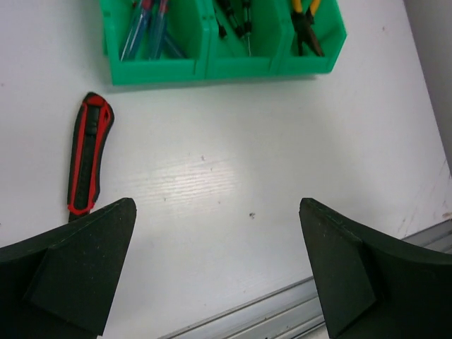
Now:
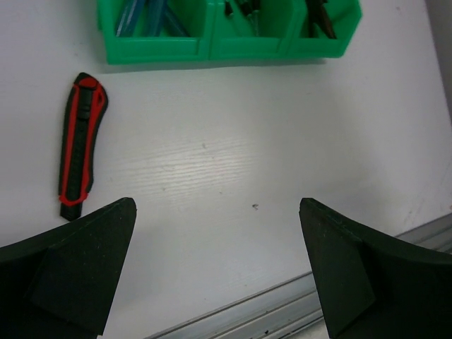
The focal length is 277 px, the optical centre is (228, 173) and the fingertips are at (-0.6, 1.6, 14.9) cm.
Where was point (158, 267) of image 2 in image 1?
[158, 274]
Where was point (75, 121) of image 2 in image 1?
[83, 135]
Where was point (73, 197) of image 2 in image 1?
[80, 206]
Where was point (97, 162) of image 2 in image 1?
[104, 174]
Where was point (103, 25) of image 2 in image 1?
[108, 51]
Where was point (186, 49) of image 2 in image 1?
[184, 70]
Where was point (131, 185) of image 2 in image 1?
[135, 195]
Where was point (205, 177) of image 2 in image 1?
[204, 188]
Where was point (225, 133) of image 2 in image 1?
[223, 146]
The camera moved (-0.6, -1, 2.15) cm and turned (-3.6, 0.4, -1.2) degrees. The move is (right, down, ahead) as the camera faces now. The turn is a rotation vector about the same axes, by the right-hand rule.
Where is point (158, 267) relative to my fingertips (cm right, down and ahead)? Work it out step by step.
Same point in image 1: (158, 274)
Lens distortion: small
Without the rotation = (158, 274) rotated by (3.6, -0.4, 1.2) degrees = (156, 253)
Disparity in y = 253 - 267 = -14 px
Pixels from centre = 253 - 173 = 80 px
Depth = (focal length * move down - pixels from centre * move ahead) / disparity = (277 * (-1) - 80 * 2.15) / (-14) = (-277 - 172) / (-14) = -449 / (-14) = 32.1 cm
Right of the camera = (x - centre x) * depth / focal length = (158 - 228) * 32.1 / 277 = -8.1 cm
Down from the camera = (y - centre y) * depth / focal length = (267 - 173) * 32.1 / 277 = 10.9 cm
From the fingertips = (right, down, depth) - fingertips = (-8.1, 10.9, 32.1) - (-0.6, 1.6, 14.9) = (-7.5, 9.3, 17.2) cm
Between the fingers? no
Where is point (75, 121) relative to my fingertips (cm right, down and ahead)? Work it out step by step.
Same point in image 1: (83, 135)
Lens distortion: small
Without the rotation = (83, 135) rotated by (3.6, -0.4, 1.2) degrees = (80, 114)
Disparity in y = 114 - 121 = -7 px, too small to triangulate
Estimated depth: about 28.7 cm
Right of the camera: about -16.0 cm
Down from the camera: about -5.5 cm
From the fingertips = (right, down, depth) - fingertips = (-16.0, -5.5, 28.7) - (-0.6, 1.6, 14.9) = (-15.4, -7.1, 13.8) cm
Between the fingers? no
